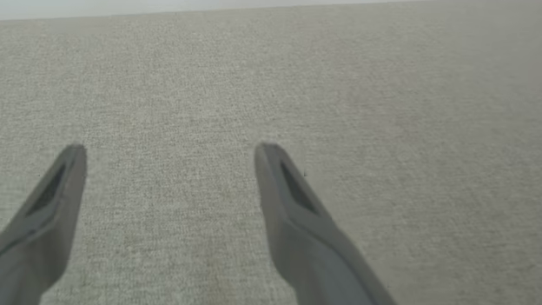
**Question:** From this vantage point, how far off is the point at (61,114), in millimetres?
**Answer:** Close to 217 mm.

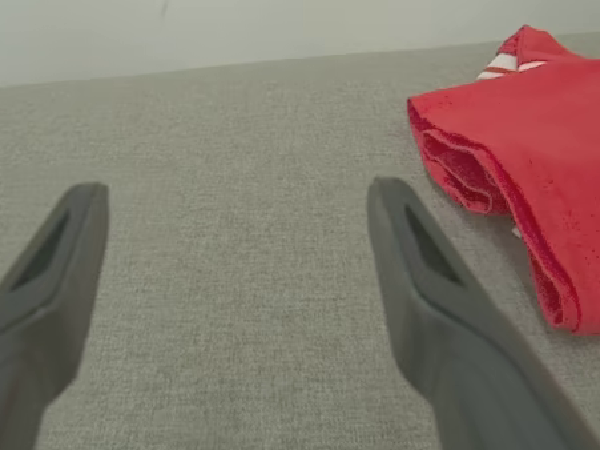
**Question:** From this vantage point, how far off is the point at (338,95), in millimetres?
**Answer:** Close to 382 mm.

